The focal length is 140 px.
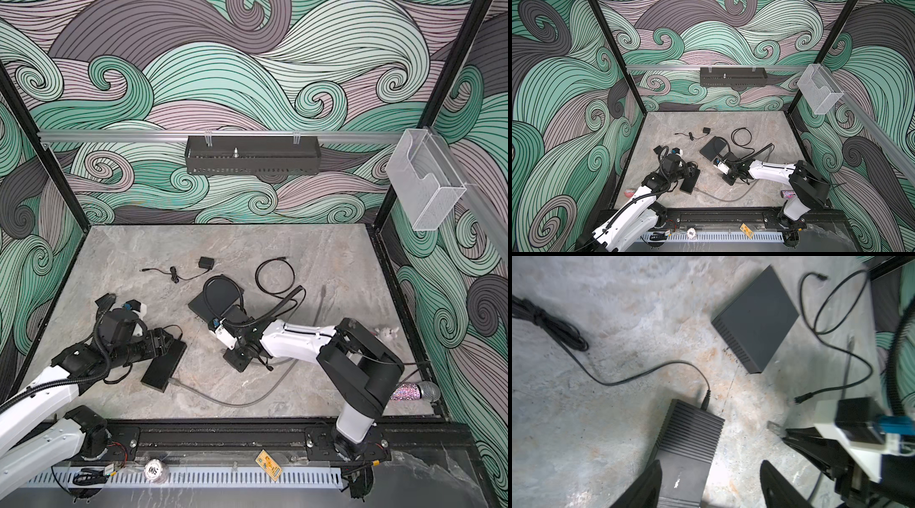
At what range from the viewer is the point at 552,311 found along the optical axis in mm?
136

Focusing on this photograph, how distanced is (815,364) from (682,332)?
315mm

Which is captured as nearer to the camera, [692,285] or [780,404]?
[692,285]

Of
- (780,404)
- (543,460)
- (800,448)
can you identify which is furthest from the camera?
(780,404)

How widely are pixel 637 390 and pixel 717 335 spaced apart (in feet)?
0.439

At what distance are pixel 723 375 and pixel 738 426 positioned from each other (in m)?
0.076

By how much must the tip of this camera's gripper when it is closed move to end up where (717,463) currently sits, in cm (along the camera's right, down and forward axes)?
(1.0, 5.1, 10.2)

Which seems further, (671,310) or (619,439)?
(671,310)

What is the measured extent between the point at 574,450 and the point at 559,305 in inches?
5.23

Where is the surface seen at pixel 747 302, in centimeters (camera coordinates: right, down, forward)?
(5.7, -11.8, 21.5)

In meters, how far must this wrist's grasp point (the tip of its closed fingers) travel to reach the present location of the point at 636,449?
0.102

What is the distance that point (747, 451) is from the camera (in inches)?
8.68

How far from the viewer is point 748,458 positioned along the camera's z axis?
22.0 centimetres

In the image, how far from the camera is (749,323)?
0.699 ft

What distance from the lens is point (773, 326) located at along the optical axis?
237 mm

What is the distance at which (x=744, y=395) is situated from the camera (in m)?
0.228

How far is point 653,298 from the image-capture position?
0.586ft

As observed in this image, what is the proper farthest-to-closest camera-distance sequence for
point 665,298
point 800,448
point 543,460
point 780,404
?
point 780,404 → point 800,448 → point 665,298 → point 543,460

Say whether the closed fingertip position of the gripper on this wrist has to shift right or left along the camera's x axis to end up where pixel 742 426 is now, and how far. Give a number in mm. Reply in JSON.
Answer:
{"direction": "right", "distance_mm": 50}

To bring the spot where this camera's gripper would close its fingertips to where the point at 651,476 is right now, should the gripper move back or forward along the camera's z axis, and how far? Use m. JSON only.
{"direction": "back", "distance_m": 0.017}

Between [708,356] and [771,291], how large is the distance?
0.525 feet

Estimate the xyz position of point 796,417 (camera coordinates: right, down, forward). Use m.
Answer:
(0.170, 0.060, 0.279)

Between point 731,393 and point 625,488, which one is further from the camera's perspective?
point 731,393

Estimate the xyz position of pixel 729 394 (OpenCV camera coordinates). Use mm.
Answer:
(29, 13, 215)

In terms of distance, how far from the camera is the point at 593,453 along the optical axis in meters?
0.139

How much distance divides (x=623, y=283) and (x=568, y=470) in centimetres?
19.0

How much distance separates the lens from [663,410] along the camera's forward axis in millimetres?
171
